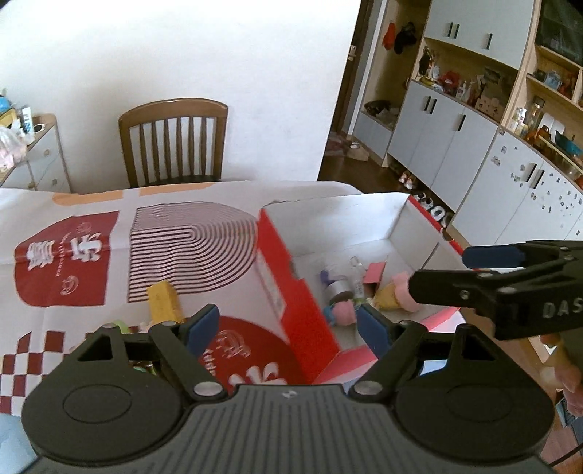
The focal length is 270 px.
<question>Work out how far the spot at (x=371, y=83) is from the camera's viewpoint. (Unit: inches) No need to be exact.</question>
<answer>101 inches, roughly.</answer>
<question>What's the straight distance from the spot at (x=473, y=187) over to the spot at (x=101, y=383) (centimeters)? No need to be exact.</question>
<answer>Estimated: 219 centimeters.</answer>
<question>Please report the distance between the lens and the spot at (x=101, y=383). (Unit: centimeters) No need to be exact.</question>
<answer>I'd estimate 5 centimeters.</answer>
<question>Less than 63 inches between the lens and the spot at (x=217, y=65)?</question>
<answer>Yes</answer>
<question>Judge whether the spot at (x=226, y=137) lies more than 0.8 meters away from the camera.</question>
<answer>Yes</answer>
